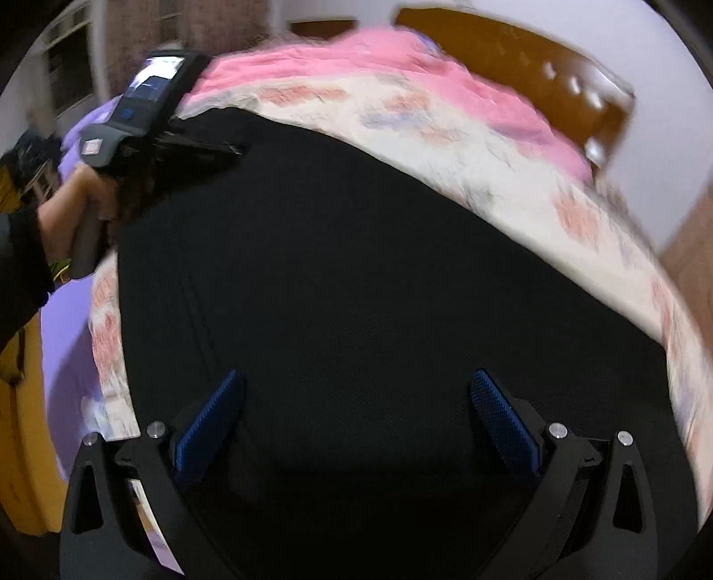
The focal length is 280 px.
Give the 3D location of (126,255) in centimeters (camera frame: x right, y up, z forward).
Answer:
(-16.9, 3.0, 14.7)

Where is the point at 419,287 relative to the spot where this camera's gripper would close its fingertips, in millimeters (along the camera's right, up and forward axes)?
(33, 42, 22)

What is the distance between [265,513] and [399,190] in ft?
0.69

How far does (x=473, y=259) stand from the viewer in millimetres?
163

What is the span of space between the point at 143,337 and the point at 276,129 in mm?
232

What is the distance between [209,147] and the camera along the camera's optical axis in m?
0.19

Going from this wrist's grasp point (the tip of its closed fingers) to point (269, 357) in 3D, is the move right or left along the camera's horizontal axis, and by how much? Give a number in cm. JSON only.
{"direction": "left", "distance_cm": 4.3}

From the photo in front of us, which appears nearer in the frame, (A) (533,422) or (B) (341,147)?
(A) (533,422)

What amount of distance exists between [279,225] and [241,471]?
14.3 centimetres

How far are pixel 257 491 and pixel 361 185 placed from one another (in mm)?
200

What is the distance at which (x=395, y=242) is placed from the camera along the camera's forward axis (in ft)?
0.55

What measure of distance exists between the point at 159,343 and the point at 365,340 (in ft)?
0.36

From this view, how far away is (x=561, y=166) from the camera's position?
734 mm

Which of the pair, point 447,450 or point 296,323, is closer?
point 447,450

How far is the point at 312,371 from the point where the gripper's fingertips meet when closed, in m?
0.02

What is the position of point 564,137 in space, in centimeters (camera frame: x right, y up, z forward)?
(110.0, 84.7, 96.4)

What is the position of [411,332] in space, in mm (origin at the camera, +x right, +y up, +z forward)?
(27, -18, 137)

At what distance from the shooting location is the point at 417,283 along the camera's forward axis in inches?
6.01

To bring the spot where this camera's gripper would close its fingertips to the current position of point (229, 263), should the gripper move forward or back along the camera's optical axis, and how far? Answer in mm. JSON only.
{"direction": "forward", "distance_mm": 23}

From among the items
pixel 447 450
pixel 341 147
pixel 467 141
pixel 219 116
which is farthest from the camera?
pixel 467 141

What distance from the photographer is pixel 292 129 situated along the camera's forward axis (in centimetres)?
23.7

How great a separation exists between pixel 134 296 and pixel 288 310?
10.6cm

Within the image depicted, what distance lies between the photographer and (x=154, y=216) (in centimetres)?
16.9

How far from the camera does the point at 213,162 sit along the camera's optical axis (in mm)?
202

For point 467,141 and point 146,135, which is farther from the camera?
point 467,141

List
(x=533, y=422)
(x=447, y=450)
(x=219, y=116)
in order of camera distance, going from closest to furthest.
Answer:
1. (x=533, y=422)
2. (x=447, y=450)
3. (x=219, y=116)

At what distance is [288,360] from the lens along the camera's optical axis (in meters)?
0.12
